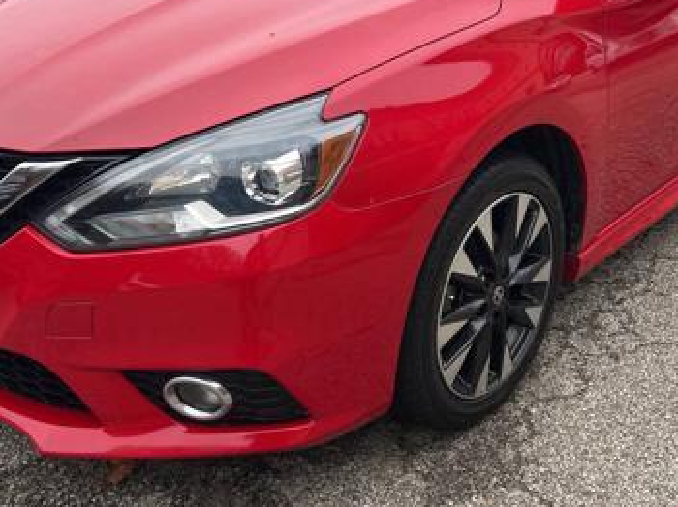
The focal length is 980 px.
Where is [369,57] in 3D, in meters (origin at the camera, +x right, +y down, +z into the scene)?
(0.06, -0.42, 2.08)

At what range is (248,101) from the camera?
1989mm

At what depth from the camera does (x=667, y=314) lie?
10.3ft

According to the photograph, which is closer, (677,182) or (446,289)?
(446,289)

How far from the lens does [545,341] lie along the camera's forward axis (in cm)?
300

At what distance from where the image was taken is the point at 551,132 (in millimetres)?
2531

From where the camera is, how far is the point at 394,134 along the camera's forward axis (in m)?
2.03

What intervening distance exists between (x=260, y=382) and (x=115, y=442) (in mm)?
346

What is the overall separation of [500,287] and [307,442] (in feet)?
2.18

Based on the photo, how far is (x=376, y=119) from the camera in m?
2.01

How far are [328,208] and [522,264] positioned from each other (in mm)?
800

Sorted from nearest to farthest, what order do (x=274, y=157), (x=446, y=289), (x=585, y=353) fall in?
1. (x=274, y=157)
2. (x=446, y=289)
3. (x=585, y=353)

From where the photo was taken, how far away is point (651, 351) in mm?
2949

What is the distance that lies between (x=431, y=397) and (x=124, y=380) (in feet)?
2.42

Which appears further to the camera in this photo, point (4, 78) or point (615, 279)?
point (615, 279)

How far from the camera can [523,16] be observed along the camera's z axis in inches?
93.0

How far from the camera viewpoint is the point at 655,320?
3114 mm

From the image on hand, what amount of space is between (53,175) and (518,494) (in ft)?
4.26

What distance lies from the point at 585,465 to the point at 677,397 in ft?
1.42

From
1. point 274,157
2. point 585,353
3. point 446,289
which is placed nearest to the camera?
point 274,157

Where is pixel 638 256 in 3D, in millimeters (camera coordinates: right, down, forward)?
(1081, 10, 3521)

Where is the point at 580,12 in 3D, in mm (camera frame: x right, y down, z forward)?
(631, -631, 2517)

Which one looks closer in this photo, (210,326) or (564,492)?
(210,326)
